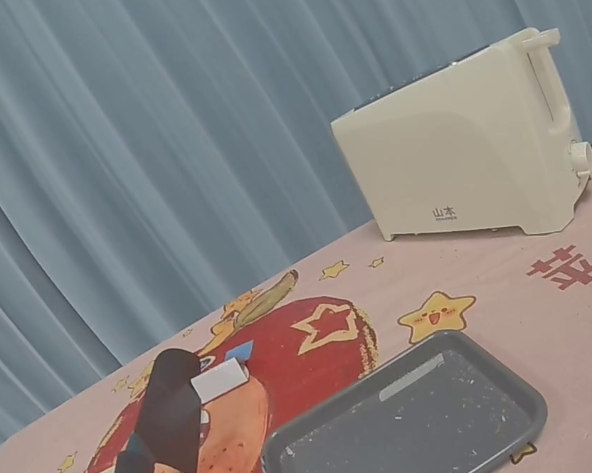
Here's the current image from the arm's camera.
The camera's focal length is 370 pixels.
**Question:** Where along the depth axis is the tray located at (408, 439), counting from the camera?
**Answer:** 18.1 centimeters.

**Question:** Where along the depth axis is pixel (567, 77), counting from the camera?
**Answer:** 96.9 centimeters.

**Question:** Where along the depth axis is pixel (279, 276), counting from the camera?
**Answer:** 55.3 centimeters.

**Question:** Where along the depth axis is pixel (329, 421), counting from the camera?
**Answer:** 22.5 centimeters.

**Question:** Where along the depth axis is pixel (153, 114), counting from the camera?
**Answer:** 93.4 centimeters.

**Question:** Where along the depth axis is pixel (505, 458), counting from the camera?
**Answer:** 13.4 centimeters.

